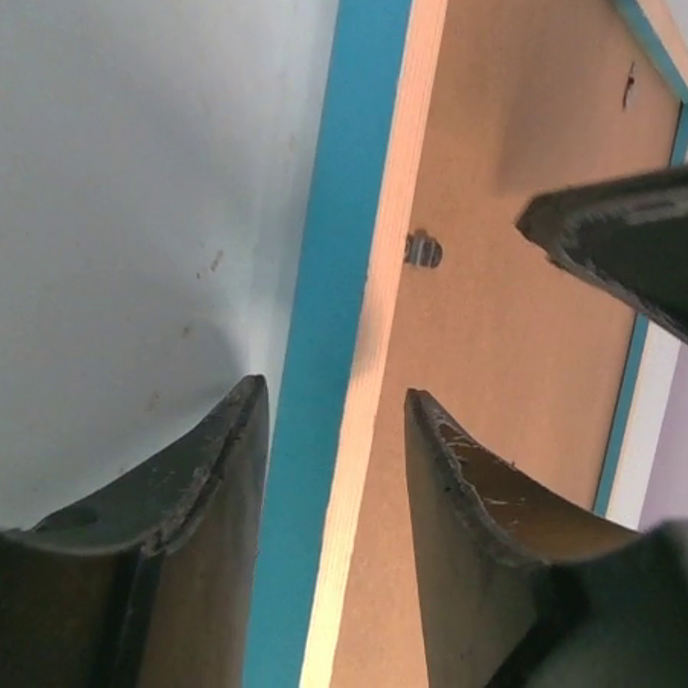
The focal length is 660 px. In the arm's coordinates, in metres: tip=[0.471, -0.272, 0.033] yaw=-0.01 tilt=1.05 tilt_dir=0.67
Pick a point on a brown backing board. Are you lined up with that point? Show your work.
Brown backing board: pixel (511, 336)
Going straight down, the gripper lands at: (335, 400)
Gap right in the picture ≈ 0.125 m
Gap up in the picture ≈ -0.021 m (measured in the arm's xy plane; from this camera angle, the point appears above the landing spot)
Picture right, in the arm's axes = (cos(yaw), sin(yaw)) = (cos(-0.01), sin(-0.01)) = (1.000, -0.010)
Picture up, in the arm's axes = (-sin(yaw), cos(yaw)) = (0.010, 1.000)
Move = gap right · picture right + gap up · picture up = 0.125 · (1.000, -0.010) + (-0.021) · (0.010, 1.000) = (0.125, -0.022) m
Goal = tip + move = (0.471, -0.272) + (0.125, -0.022) = (0.596, -0.294) m
Distance to move = √(0.125² + (-0.022)²) = 0.127 m
Lined up (within 0.02 m)? 0.127 ≥ 0.02, so no
